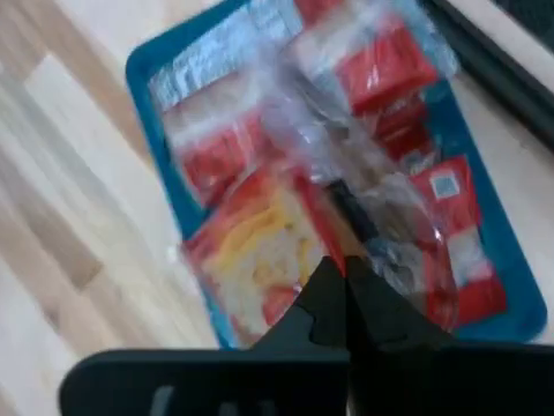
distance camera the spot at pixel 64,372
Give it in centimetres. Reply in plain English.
The spot at pixel 64,372 has a depth from the camera of 33.9 cm.
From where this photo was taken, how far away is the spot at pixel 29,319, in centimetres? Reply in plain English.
The distance between the lens and the spot at pixel 29,319 is 34.9 cm.
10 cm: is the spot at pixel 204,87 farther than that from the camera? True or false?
true
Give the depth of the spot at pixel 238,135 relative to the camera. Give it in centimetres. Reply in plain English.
Along the camera's viewing axis, the spot at pixel 238,135 is 19.9 cm out.
